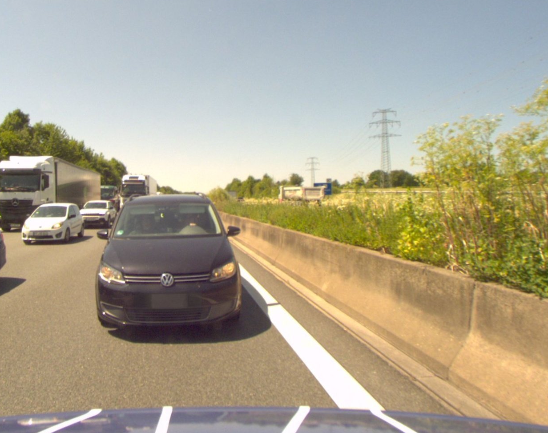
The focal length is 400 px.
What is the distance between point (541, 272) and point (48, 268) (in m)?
9.38

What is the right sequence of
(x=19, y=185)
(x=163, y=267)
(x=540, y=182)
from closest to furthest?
(x=540, y=182), (x=163, y=267), (x=19, y=185)

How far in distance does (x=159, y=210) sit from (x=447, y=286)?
366cm

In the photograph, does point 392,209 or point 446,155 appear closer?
point 446,155

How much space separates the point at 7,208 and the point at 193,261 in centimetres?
1764

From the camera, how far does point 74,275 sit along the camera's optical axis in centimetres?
830

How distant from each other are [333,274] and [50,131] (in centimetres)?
7359

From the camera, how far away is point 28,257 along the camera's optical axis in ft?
34.8

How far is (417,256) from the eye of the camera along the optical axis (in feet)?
16.7

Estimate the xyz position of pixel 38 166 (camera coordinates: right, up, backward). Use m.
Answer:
(-11.76, 2.50, -17.95)

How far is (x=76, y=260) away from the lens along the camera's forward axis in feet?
34.3

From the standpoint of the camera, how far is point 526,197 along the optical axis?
3928 mm

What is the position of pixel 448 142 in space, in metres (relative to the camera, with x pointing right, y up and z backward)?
(1.48, 0.68, -4.20)

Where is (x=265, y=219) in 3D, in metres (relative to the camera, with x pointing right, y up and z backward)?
(-0.38, -0.08, -11.77)

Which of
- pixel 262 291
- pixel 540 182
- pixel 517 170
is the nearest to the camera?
pixel 540 182

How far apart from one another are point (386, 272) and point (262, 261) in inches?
234

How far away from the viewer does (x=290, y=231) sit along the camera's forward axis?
9685 millimetres

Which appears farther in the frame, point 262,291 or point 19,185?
point 19,185

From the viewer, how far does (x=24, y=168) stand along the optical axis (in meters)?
17.6

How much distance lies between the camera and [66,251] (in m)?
12.0

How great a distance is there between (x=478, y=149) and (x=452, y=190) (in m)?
0.45

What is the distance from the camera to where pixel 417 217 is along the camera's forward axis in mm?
6260

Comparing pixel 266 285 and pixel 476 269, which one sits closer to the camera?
pixel 476 269
